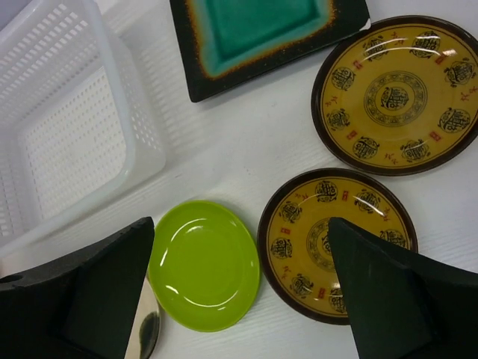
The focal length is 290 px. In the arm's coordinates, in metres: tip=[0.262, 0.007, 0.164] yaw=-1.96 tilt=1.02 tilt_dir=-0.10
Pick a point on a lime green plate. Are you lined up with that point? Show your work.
Lime green plate: at (203, 265)
Going straight down, the gripper lands at: (311, 220)
Offset right in the picture ≈ -0.130 m
Offset up in the picture ≈ -0.054 m
Picture right, in the arm's axes = (cos(yaw), sin(yaw)) = (cos(-1.96), sin(-1.96)) = (-0.379, -0.925)
Picture up, in the arm's axes = (-sin(yaw), cos(yaw)) = (0.925, -0.379)
Move = offset right * picture right + offset up * picture up = -0.130 * (-0.379, -0.925) + (-0.054) * (0.925, -0.379) = (-0.001, 0.141) m
Target = tip + move = (0.262, 0.007) + (-0.001, 0.141) = (0.261, 0.148) m
Length of the move = sqrt((-0.001)^2 + 0.141^2) = 0.141 m
Lined up (within 0.02 m)? 0.141 >= 0.02, so no
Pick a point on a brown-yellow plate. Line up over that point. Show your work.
Brown-yellow plate: at (302, 243)
Going straight down, the gripper lands at: (311, 220)
Offset right in the picture ≈ -0.010 m
Offset up in the picture ≈ -0.025 m
Picture right, in the arm's axes = (cos(yaw), sin(yaw)) = (cos(-1.96), sin(-1.96)) = (-0.379, -0.925)
Picture up, in the arm's axes = (-sin(yaw), cos(yaw)) = (0.925, -0.379)
Move = offset right * picture right + offset up * picture up = -0.010 * (-0.379, -0.925) + (-0.025) * (0.925, -0.379) = (-0.019, 0.019) m
Target = tip + move = (0.262, 0.007) + (-0.019, 0.019) = (0.243, 0.026) m
Length of the move = sqrt((-0.019)^2 + 0.019^2) = 0.027 m
Lined up before the move (within 0.02 m)? 0.027 >= 0.02, so no
